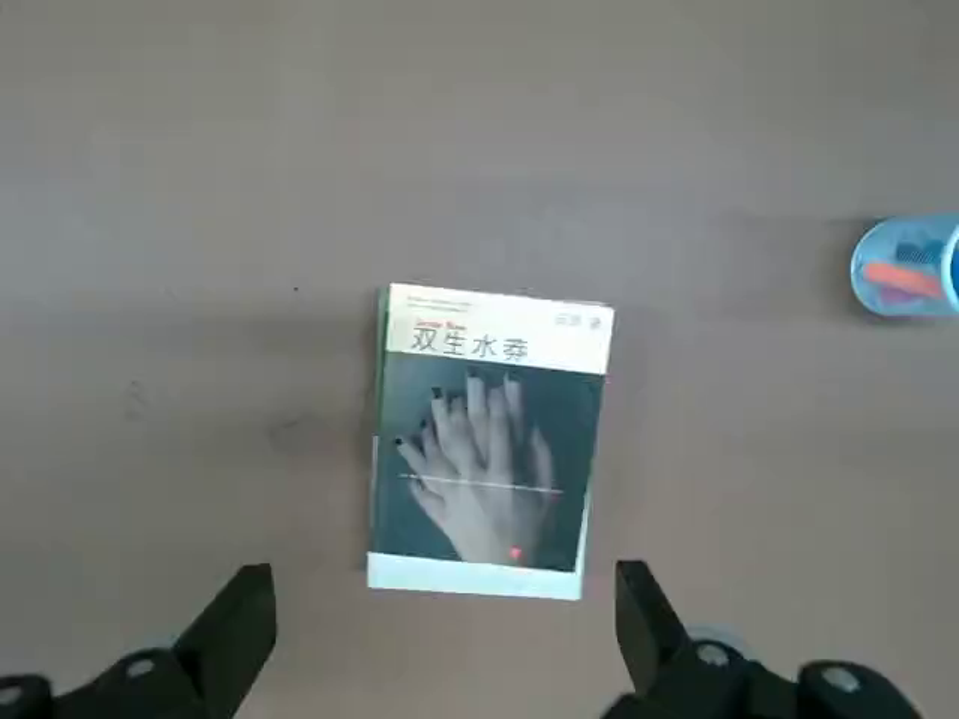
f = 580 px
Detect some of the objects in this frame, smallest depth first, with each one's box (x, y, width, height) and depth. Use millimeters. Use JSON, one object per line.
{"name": "book", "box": [367, 285, 247, 314], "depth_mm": 440}
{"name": "blue plastic cup", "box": [851, 214, 108, 102], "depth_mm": 445}
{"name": "orange marker", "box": [863, 262, 81, 36], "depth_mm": 465}

